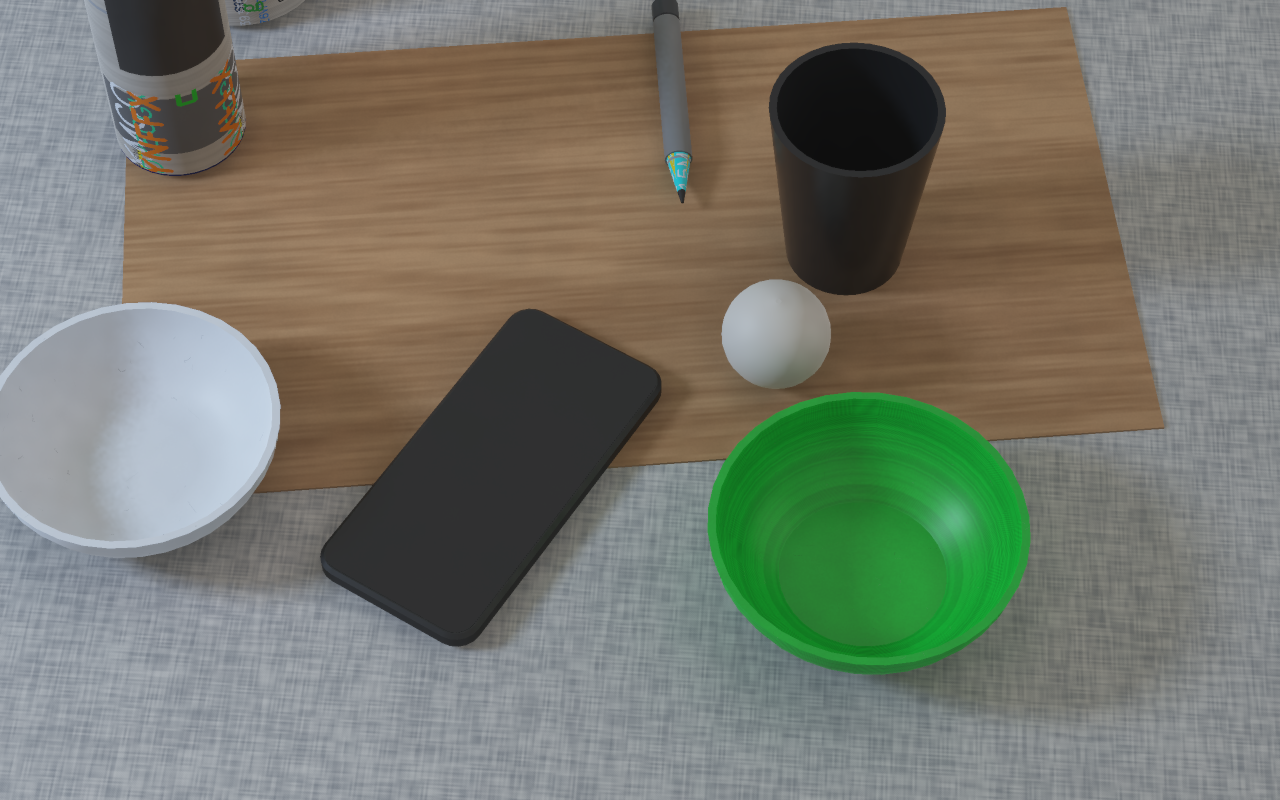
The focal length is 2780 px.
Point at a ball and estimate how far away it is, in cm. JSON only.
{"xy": [776, 334], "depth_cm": 104.0}
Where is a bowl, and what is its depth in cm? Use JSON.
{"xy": [135, 429], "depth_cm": 105.7}
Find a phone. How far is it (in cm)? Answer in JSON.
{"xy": [491, 477], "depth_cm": 103.9}
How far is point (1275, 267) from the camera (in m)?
1.11
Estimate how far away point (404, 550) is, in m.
1.02
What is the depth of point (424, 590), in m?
1.01
